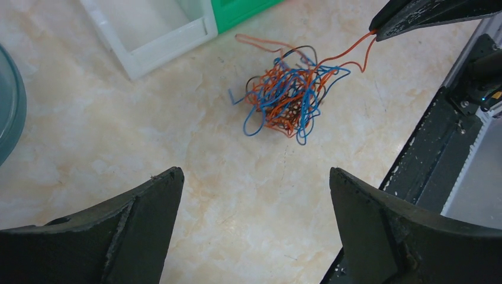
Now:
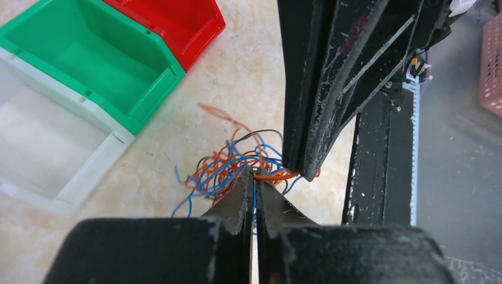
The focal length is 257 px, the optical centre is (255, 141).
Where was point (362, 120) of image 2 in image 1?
[424, 126]
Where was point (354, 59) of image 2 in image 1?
moved
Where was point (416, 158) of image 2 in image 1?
[458, 185]
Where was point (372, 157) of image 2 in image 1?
[418, 163]
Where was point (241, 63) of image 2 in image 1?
[337, 16]
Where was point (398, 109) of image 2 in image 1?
[462, 131]
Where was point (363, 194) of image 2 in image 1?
[397, 193]
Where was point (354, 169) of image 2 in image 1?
[397, 166]
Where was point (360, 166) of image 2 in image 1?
[404, 167]
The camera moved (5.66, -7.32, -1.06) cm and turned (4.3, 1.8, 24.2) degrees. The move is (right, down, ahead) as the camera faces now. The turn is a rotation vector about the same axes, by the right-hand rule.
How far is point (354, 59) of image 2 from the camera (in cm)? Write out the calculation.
Match in image 1: it moved, so can't triangulate
Depth ~ 8.3 cm
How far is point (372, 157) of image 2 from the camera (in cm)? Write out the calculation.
Match in image 1: (418, 163)
Lens distortion: small
With the camera's turn undone = (418, 163) rotated by (-4.3, -1.8, -24.2) degrees = (406, 115)
Disparity in y = 115 - 157 = -42 px
Pixels from centre = 115 - 141 = -26 px
Depth = (focal length * move down - pixels from centre * move ahead) / disparity = (257 * (-7.32) - (-26) * (-1.06)) / (-42) = (-1881.24 - 27.56) / (-42) = -1908.8 / (-42) = 45.4 cm
